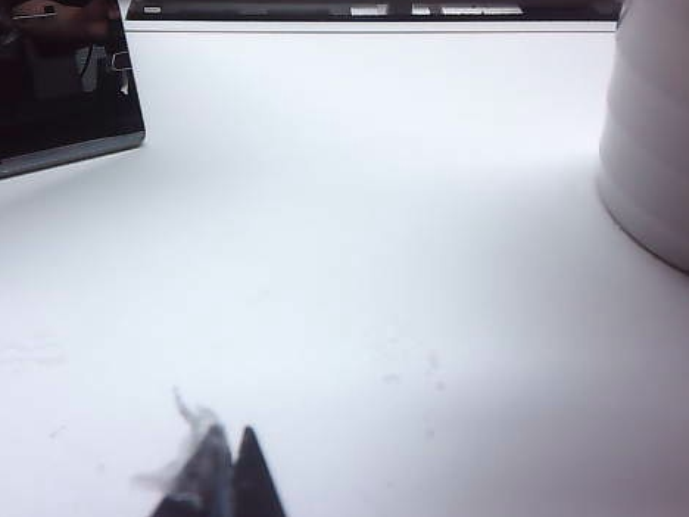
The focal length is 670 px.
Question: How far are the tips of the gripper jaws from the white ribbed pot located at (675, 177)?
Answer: roughly 0.236m

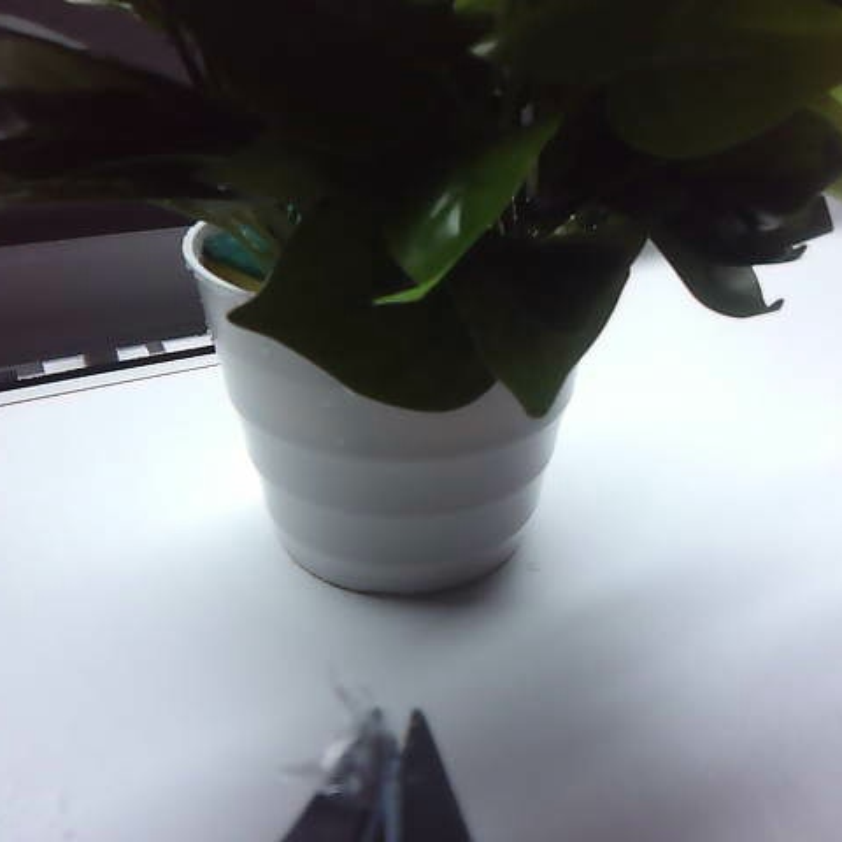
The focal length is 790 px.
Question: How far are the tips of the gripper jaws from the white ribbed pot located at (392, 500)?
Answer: roughly 0.197m

